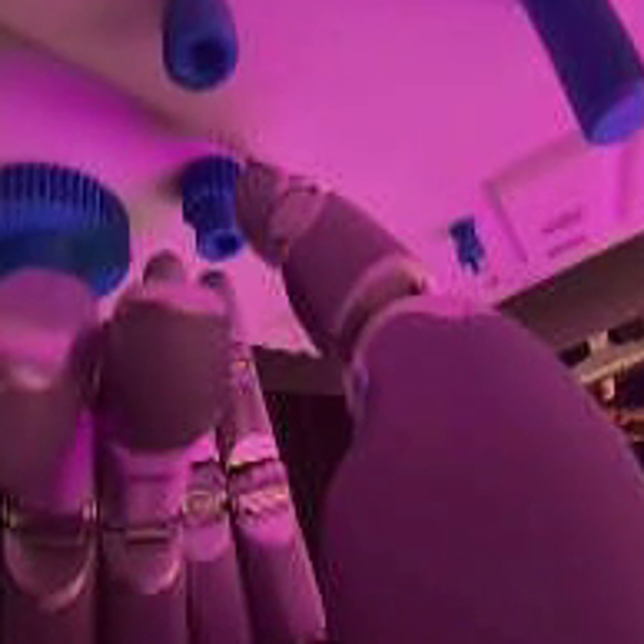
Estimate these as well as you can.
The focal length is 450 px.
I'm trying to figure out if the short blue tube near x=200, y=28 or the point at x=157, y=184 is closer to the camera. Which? The short blue tube near x=200, y=28.
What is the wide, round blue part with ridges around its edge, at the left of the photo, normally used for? Turning other gears
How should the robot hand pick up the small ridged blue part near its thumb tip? Pinch it gently between thumb and fingertip
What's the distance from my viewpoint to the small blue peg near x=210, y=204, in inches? 5.0 inches.
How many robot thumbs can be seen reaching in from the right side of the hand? There is one thumb.
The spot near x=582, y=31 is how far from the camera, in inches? 2.7 inches.
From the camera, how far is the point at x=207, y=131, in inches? 4.4 inches.
